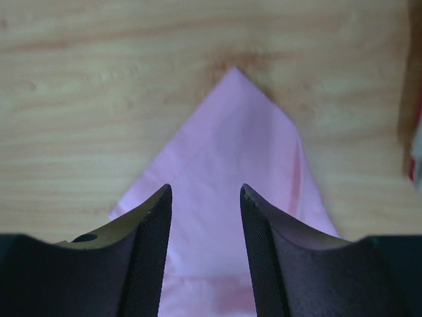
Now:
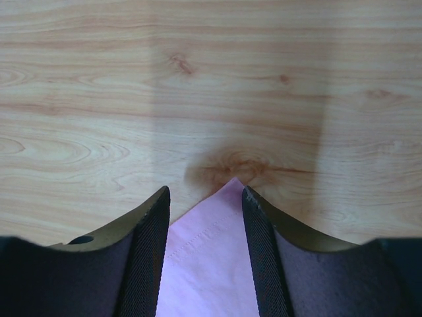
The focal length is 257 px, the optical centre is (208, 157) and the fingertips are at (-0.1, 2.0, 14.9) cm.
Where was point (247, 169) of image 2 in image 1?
[241, 59]
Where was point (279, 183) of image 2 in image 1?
[269, 68]
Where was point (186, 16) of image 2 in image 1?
out of view
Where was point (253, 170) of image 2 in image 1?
[246, 59]
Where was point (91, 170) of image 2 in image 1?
[103, 94]
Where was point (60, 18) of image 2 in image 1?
out of view
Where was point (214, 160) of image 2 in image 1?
[212, 58]
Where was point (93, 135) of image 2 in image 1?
[102, 59]
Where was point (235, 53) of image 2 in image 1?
out of view
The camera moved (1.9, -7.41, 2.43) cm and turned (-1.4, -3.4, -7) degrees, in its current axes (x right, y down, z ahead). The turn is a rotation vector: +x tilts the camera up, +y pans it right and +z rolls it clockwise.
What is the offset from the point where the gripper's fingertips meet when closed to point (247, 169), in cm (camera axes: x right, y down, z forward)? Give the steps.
Same point in image 1: (241, 59)
Lens distortion: small
Corrected for the turn = (241, 59) rotated by (1.4, 3.4, 7) degrees = (269, 56)
Parallax in y = 56 - 169 = -113 px
Pixels from centre = 56 - 157 = -101 px
Depth = (focal length · move down - pixels from centre · move ahead) / parallax = (257 · (-7.41) - (-101) · 2.43) / (-113) = (-1904.37 - (-245.43)) / (-113) = -1658.94 / (-113) = 14.7 cm
Right of the camera = (x - centre x) · depth / focal length = (247 - 208) · 14.7 / 257 = 2.2 cm
Down from the camera = (y - centre y) · depth / focal length = (169 - 157) · 14.7 / 257 = 0.7 cm
From the fingertips = (right, down, depth) - fingertips = (2.2, 0.7, 14.7) - (-0.1, 2.0, 14.9) = (2.3, -1.3, -0.2) cm
Between the fingers? maybe
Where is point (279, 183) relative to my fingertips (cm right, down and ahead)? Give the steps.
Same point in image 1: (269, 68)
Lens distortion: small
Corrected for the turn = (269, 68) rotated by (1.4, 3.4, 7) degrees = (297, 69)
Parallax in y = 69 - 183 = -114 px
Pixels from centre = 69 - 157 = -88 px
Depth = (focal length · move down - pixels from centre · move ahead) / parallax = (257 · (-7.41) - (-88) · 2.43) / (-114) = (-1904.37 - (-213.84)) / (-114) = -1690.53 / (-114) = 14.8 cm
Right of the camera = (x - centre x) · depth / focal length = (279 - 208) · 14.8 / 257 = 4.1 cm
Down from the camera = (y - centre y) · depth / focal length = (183 - 157) · 14.8 / 257 = 1.5 cm
From the fingertips = (right, down, depth) - fingertips = (4.1, 1.5, 14.8) - (-0.1, 2.0, 14.9) = (4.2, -0.5, -0.1) cm
Between the fingers? maybe
